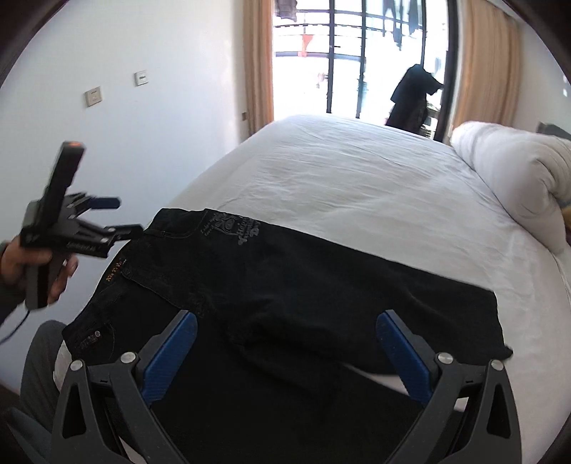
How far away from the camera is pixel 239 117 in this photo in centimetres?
187.4

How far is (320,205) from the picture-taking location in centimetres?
42.2

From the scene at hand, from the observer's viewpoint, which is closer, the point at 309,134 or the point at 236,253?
the point at 236,253

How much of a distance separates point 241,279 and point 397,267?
0.242 meters

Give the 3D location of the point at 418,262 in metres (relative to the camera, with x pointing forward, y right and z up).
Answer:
(0.326, 0.225, -0.028)

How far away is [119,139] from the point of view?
0.779 m

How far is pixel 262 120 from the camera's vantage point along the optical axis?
213.6 cm

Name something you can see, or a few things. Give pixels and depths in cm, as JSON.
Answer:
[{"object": "pants", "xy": [285, 286], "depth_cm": 29.1}, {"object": "bed", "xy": [357, 178], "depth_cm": 51.2}]

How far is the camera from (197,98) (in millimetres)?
1230

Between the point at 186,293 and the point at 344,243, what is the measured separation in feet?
0.835

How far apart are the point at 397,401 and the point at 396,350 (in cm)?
18.1

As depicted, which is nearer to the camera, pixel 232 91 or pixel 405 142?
pixel 405 142

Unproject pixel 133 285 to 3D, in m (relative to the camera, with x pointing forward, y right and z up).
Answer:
(0.271, -0.236, -0.061)

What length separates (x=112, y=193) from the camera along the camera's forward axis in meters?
0.859

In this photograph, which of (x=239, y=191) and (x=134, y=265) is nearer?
(x=134, y=265)

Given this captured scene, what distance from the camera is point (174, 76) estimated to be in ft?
3.100

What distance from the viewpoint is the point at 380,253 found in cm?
33.8

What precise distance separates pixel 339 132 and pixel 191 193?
66.6 centimetres
